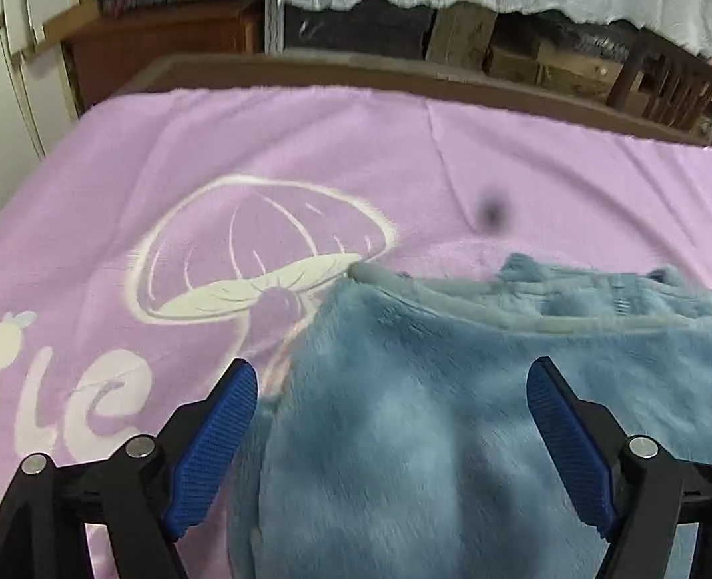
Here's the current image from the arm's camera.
Operator: What is the distance between the camera and point (437, 100)? Answer in centimetres. No need to be exact. Don't use digits.
Robot: thirty-eight centimetres
Operator: How much distance separates the camera from point (114, 181)? Answer in centimetres. No need to be exact. Don't use digits.
Robot: twenty-seven centimetres
Operator: What's the z-distance of point (574, 478) from the camera? Answer in centimetres. No need to be exact. Don't use digits.
Robot: eight centimetres
Operator: Please report the distance between the lens and point (184, 470). Answer in centimetres. No need to be exact. Don't use digits.
Robot: seven centimetres
